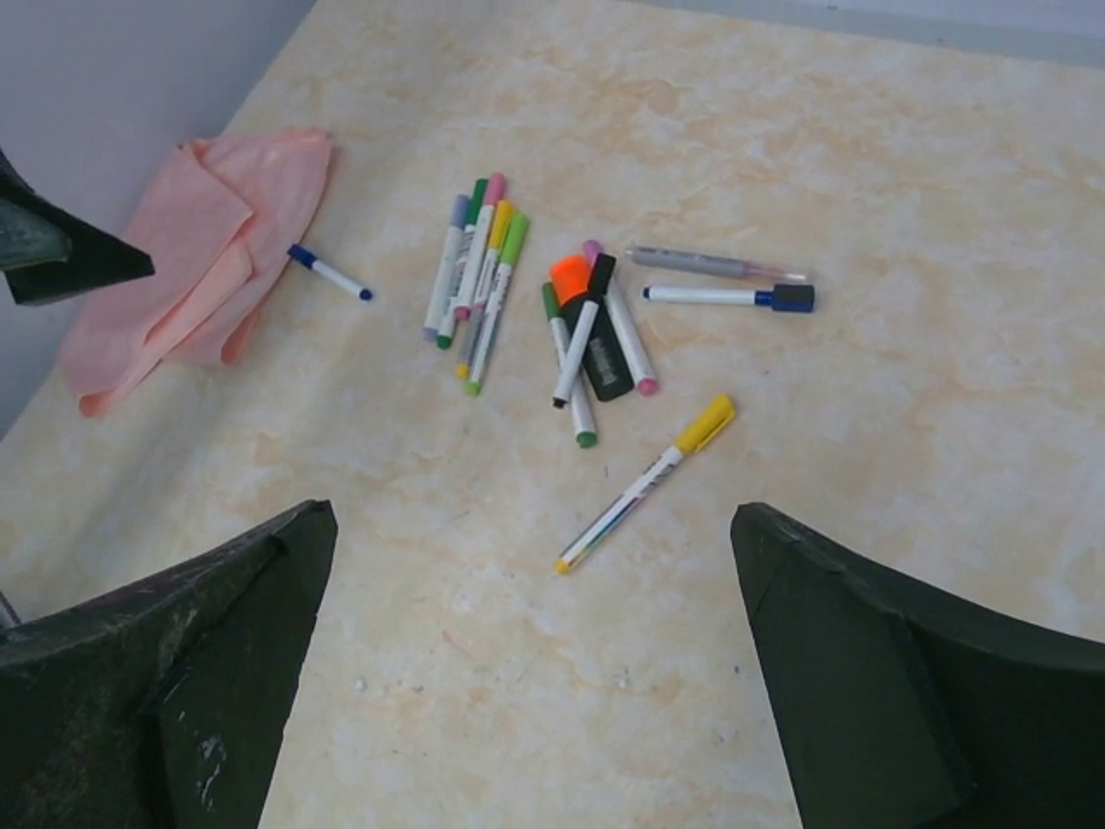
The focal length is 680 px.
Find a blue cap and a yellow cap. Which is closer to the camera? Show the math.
Blue cap: pixel (458, 220), depth ≈ 52.0 cm
Yellow cap: pixel (719, 413), depth ≈ 38.8 cm
Depths: 38.8 < 52.0
Closer: yellow cap
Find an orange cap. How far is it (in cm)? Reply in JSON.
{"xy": [570, 275], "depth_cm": 45.3}
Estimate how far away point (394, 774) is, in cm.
39.8
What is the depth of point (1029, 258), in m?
0.36
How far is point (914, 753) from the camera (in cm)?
7.9
